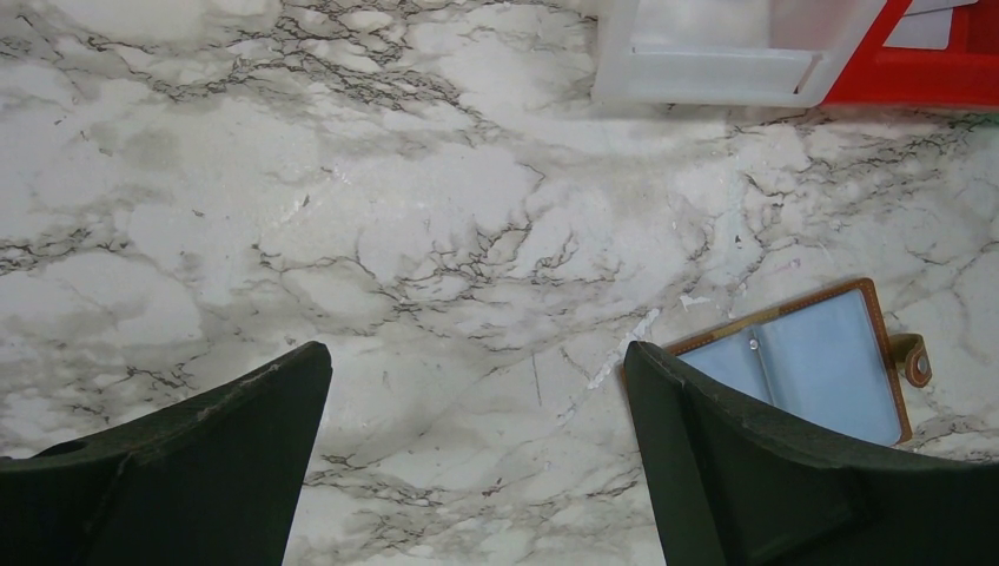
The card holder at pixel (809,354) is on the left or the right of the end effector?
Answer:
Right
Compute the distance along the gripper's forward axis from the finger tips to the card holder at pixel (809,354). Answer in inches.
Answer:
3.0 inches
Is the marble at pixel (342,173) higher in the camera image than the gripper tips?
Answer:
Yes
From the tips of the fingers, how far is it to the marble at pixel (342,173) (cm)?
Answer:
16.5 centimetres
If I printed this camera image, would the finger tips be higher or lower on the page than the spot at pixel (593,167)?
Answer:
Lower
